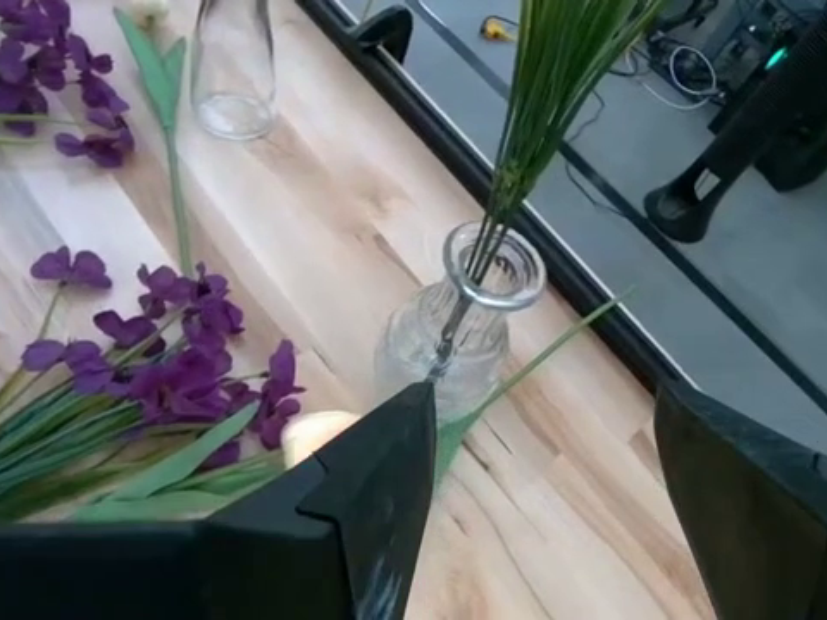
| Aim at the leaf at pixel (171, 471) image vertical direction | down |
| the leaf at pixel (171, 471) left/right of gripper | left |
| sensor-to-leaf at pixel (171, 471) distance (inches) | 10.6 |
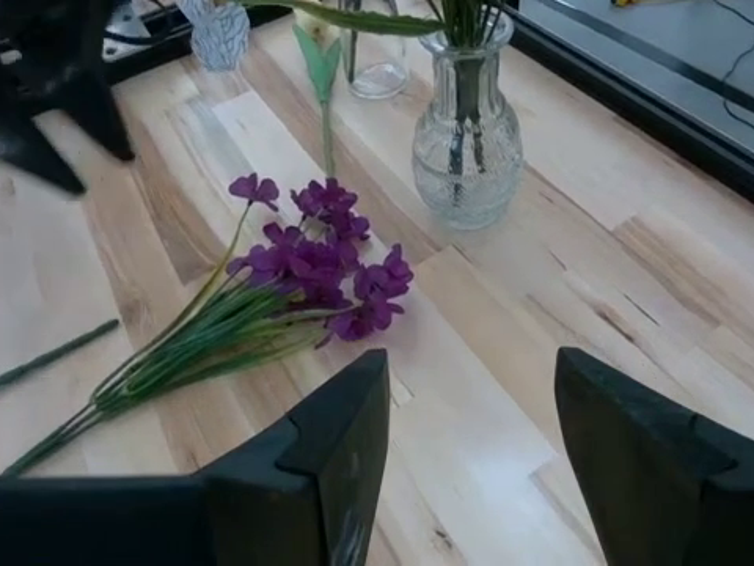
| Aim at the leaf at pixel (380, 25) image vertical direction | up |
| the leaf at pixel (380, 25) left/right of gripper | left |
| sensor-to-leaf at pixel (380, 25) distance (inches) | 9.5 |
